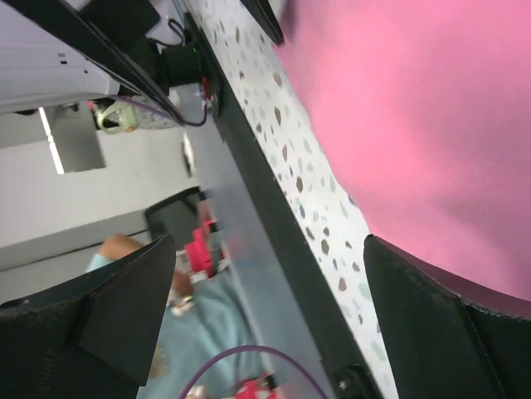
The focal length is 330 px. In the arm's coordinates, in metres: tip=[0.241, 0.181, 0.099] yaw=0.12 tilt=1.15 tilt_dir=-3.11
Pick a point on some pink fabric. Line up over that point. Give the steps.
Pink fabric: pixel (413, 87)
Going straight down, the gripper lands at: (404, 195)
Offset right in the image ≈ -0.020 m (measured in the arm's xy plane; from this camera angle, the point appears right of the landing spot)
Offset up in the image ≈ 0.050 m
Image right, in the arm's axes = (cos(yaw), sin(yaw)) = (cos(0.12), sin(0.12)) = (0.993, 0.120)
Image up, in the arm's axes = (-sin(yaw), cos(yaw)) = (-0.120, 0.993)
Move = offset right × image right + offset up × image up = -0.020 × (0.993, 0.120) + 0.050 × (-0.120, 0.993) = (-0.026, 0.047) m
Target = tip + move = (0.241, 0.181) + (-0.026, 0.047) = (0.215, 0.228) m
Distance to move = √((-0.026)² + 0.047²) = 0.054 m
Lined up already (within 0.02 m)? 0.054 ≥ 0.02, so no
